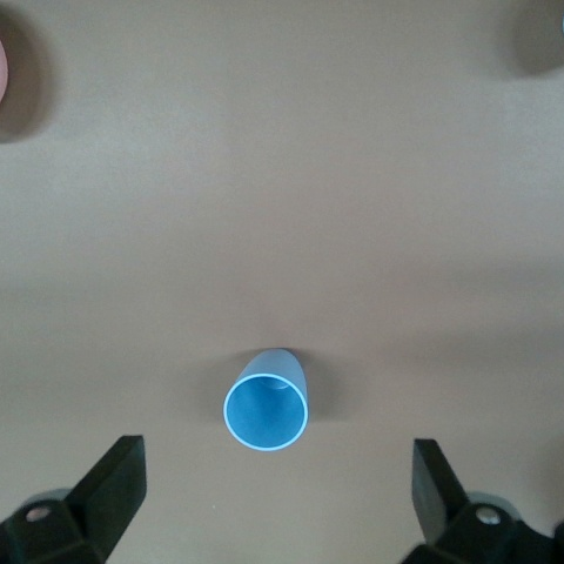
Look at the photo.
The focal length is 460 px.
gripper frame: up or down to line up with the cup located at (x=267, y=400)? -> Down.
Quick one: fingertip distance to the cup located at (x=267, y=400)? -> 34.7cm.
